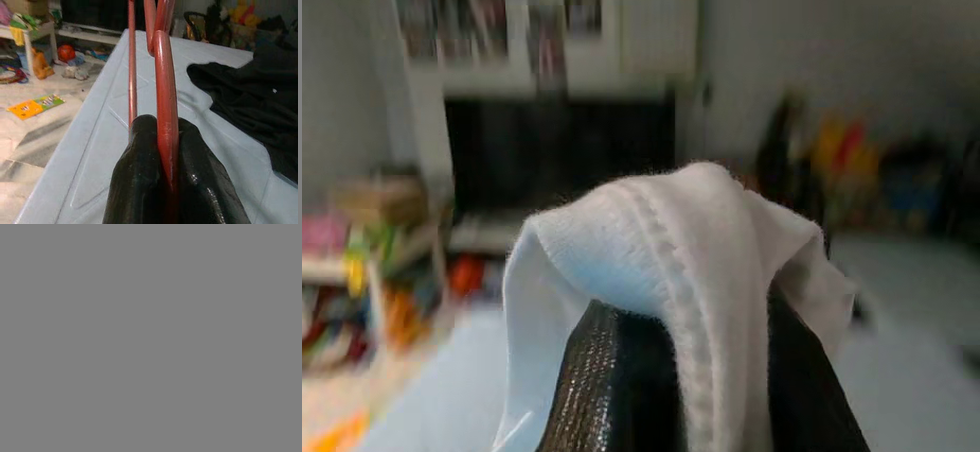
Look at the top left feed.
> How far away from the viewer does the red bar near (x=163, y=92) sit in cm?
7.1 cm
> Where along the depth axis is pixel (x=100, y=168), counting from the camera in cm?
17.9 cm
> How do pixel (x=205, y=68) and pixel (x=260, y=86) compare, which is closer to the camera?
Pixel (x=260, y=86)
